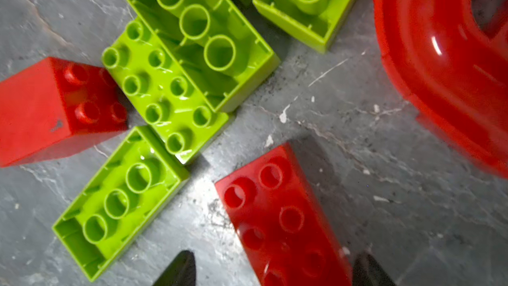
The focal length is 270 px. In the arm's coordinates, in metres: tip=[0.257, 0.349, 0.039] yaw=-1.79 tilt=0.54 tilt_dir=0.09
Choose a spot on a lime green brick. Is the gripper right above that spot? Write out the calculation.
Lime green brick: pixel (226, 60)
Spot straight below the gripper: (277, 254)
Error right in the picture ≈ -0.022 m
Error up in the picture ≈ 0.070 m
Picture right, in the arm's axes = (cos(yaw), sin(yaw)) = (cos(-1.79), sin(-1.79)) = (-0.217, -0.976)
Picture up, in the arm's axes = (-sin(yaw), cos(yaw)) = (0.976, -0.217)
Move = error right * picture right + error up * picture up = -0.022 * (-0.217, -0.976) + 0.070 * (0.976, -0.217) = (0.073, 0.006) m
New position = tip + move = (0.257, 0.349) + (0.073, 0.006) = (0.330, 0.355) m
Length of the move = sqrt(0.073^2 + 0.006^2) = 0.073 m
Lined up (within 0.02 m)? 0.073 >= 0.02, so no
